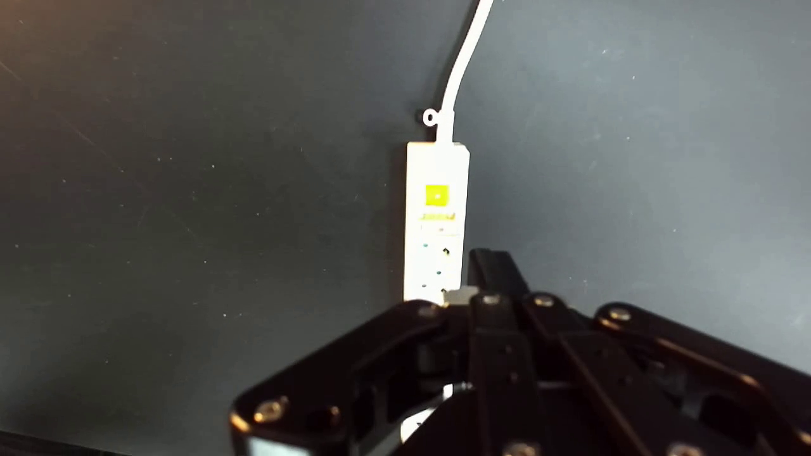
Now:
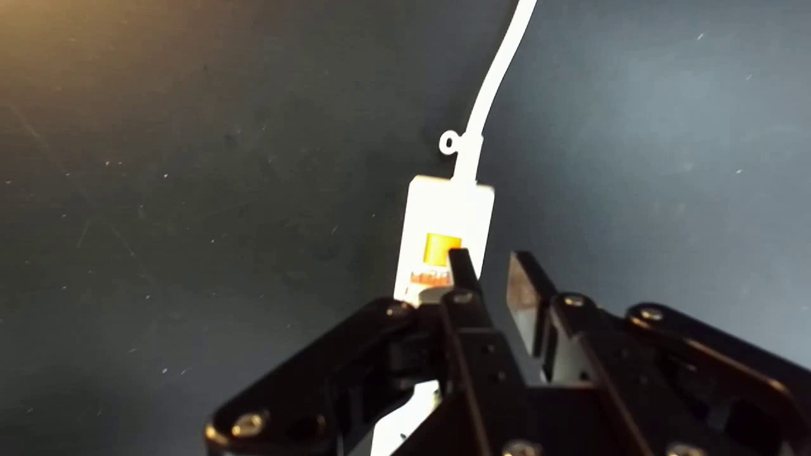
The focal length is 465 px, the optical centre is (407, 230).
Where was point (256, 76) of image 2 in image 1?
[286, 85]
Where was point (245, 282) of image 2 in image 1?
[287, 242]
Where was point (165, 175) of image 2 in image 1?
[212, 165]
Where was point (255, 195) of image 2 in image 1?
[290, 176]
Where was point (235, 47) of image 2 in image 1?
[266, 62]
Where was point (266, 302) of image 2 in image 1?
[305, 255]
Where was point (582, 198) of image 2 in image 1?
[531, 162]
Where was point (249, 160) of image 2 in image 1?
[284, 150]
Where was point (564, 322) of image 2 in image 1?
on the gripper
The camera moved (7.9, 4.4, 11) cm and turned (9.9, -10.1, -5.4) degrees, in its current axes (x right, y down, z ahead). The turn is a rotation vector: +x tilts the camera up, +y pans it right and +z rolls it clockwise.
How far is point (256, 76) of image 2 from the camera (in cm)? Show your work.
Match in image 1: (286, 85)
Lens distortion: small
Without the rotation = (286, 85) rotated by (-9.9, 10.1, 5.4) degrees = (383, 166)
Disparity in x = 383 - 256 = 127 px
Pixels from centre = 383 - 407 = -24 px
Depth = (focal length × move right - pixels from centre × move ahead) / disparity = (465 × 7.9 - (-24) × 11) / 127 = (3673.5 - (-264)) / 127 = 3937.5 / 127 = 31.0 cm
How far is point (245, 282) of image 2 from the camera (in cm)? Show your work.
Match in image 1: (287, 242)
Lens distortion: small
Without the rotation = (287, 242) rotated by (-9.9, 10.1, 5.4) degrees = (366, 315)
Disparity in x = 366 - 245 = 121 px
Pixels from centre = 366 - 407 = -41 px
Depth = (focal length × move right - pixels from centre × move ahead) / disparity = (465 × 7.9 - (-41) × 11) / 121 = (3673.5 - (-451)) / 121 = 4124.5 / 121 = 34.1 cm
